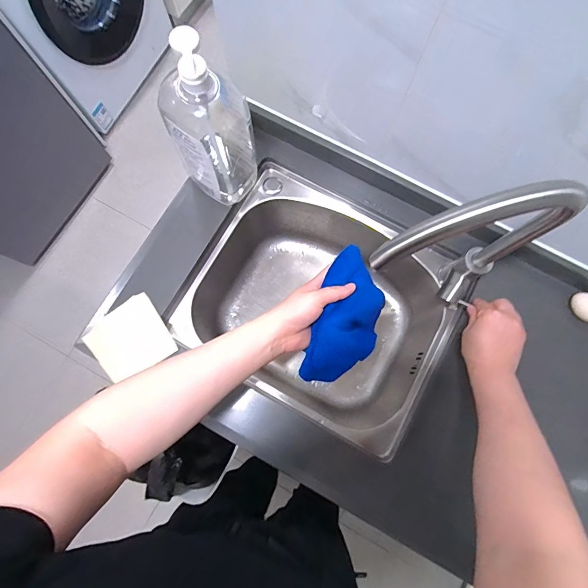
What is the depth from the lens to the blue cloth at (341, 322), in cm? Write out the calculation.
Edges: (357, 246), (320, 382)
True size across the view ≈ 19.1 cm
Size in the image = √((357 - 320)² + (382 - 246)²) = 141 px
Focal length ≈ 360 px
Distance from the camera = focal length · true size / size in the image = 360 · 19.1 / 141 = 48.8 cm
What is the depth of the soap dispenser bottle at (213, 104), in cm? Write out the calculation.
Edges: (169, 32), (248, 191)
True size across the view ≈ 25.7 cm
Size in the image = √((248 - 169)² + (191 - 32)²) = 178 px
Distance from the camera = focal length · true size / size in the image = 360 · 25.7 / 178 = 52.0 cm
